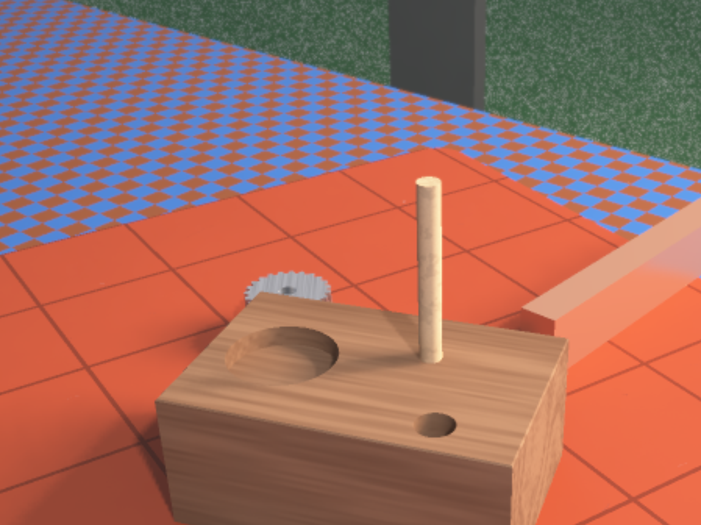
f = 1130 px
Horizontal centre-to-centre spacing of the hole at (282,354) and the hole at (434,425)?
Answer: 2.4 inches
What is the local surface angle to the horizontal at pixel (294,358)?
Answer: 0 degrees
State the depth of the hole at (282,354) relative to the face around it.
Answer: 0.3 inches
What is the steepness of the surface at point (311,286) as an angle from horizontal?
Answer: 0 degrees
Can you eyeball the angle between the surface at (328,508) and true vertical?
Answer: 0 degrees
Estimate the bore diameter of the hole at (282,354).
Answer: 1.4 inches
